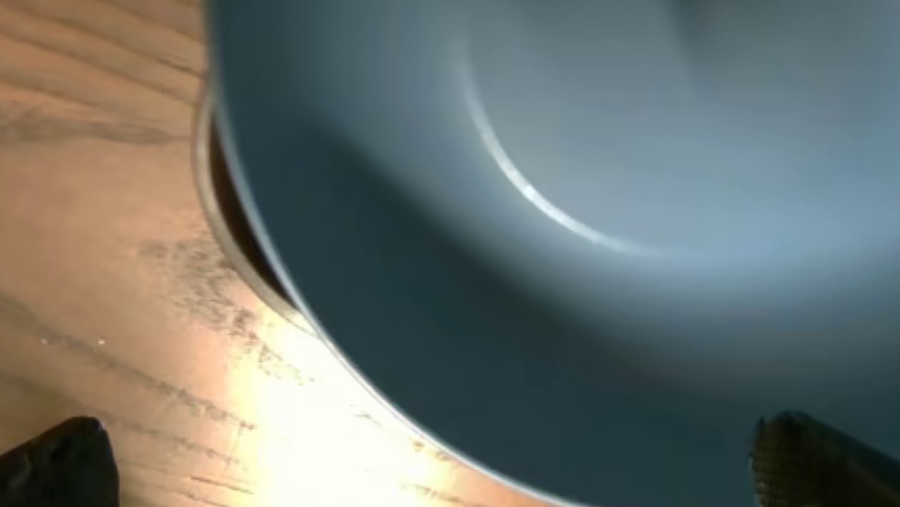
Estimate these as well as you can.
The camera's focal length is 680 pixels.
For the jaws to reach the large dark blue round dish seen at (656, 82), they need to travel fifty-three millimetres to the right, twenty-nine millimetres up and eighty-five millimetres forward.
